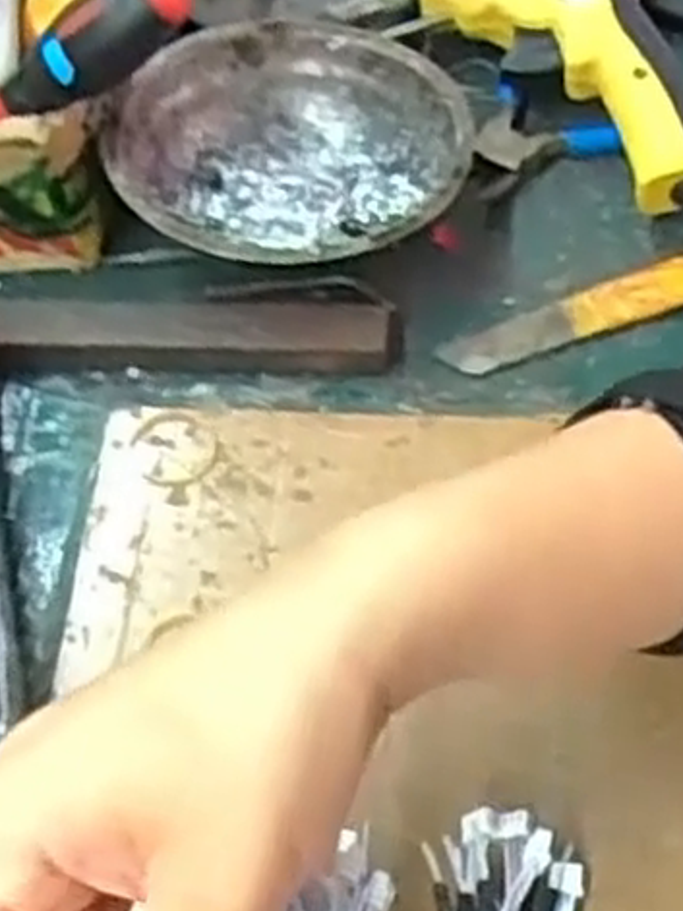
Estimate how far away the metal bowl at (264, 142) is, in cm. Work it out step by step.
Opposite edges: (98, 142), (474, 142)
Physical span ≈ 13.8 cm
Span in the image = 474 - 98 = 376 px
Focal length ≈ 1400 px
Depth = focal length × physical span / span in the image = 1400 × 13.8 / 376 = 51.4 cm
